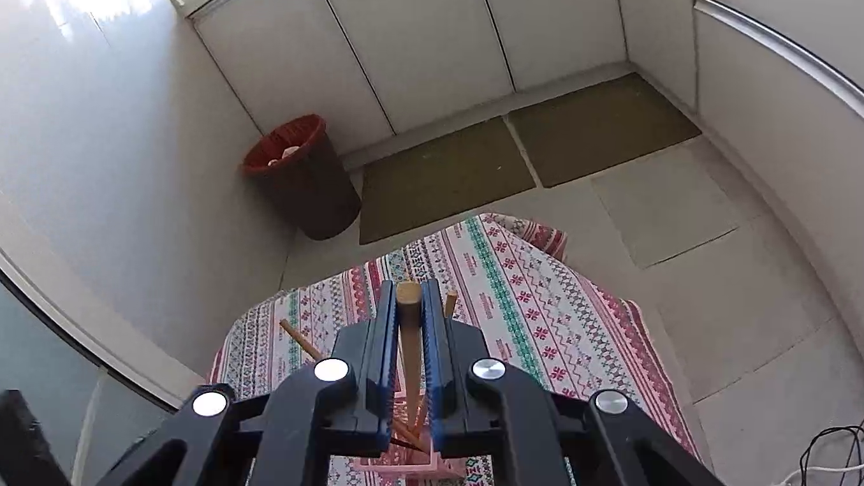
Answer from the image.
The red bin seen at 308,186 is approximately nine inches in width.
The patterned cloth seen at 542,318 sits seventeen inches from the camera.
The distance between the camera and the red bin seen at 308,186 comes out to forty inches.
At full length, the red bin seen at 308,186 measures close to fourteen inches.
Measured point to point, the red bin seen at 308,186 and the patterned cloth seen at 542,318 are twenty-nine inches apart.
